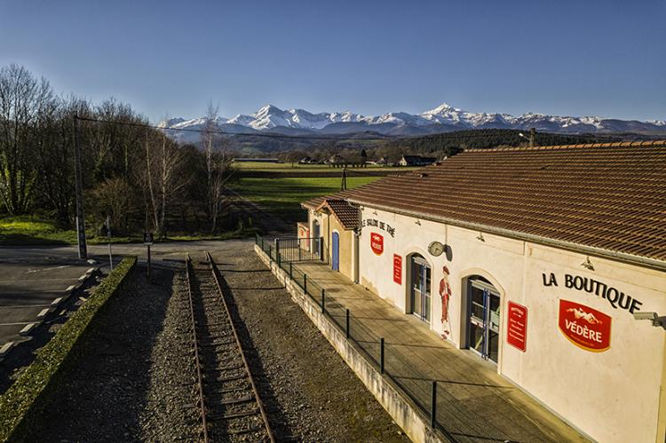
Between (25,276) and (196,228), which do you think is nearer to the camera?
(25,276)

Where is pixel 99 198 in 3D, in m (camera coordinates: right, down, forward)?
(-18.15, -1.80, 36.78)

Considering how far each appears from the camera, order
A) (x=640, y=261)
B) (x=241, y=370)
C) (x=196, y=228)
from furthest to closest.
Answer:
1. (x=196, y=228)
2. (x=241, y=370)
3. (x=640, y=261)

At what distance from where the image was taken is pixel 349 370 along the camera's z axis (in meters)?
12.3

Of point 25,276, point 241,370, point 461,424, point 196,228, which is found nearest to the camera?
point 461,424

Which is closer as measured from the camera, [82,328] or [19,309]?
[82,328]

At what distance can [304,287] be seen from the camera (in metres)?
17.9

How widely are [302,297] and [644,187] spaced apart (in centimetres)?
1168

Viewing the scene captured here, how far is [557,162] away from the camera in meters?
13.1

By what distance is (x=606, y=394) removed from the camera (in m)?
7.81

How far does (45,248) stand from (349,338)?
25.6 m

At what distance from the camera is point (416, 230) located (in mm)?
14031

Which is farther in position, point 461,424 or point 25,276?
point 25,276

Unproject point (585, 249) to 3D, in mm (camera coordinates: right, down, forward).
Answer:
(4255, 479, 7957)

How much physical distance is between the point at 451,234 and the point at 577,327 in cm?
437

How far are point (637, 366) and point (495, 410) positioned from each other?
2.75 meters

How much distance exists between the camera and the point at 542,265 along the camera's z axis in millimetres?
9234

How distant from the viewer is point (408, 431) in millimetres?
9133

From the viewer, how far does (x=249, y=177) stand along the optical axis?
73.0 metres

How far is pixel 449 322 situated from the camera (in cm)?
1252

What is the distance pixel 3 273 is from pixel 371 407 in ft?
64.8

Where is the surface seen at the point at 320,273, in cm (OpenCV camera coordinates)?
(-58, 235, 2116)

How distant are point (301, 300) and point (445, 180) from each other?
6.90 metres
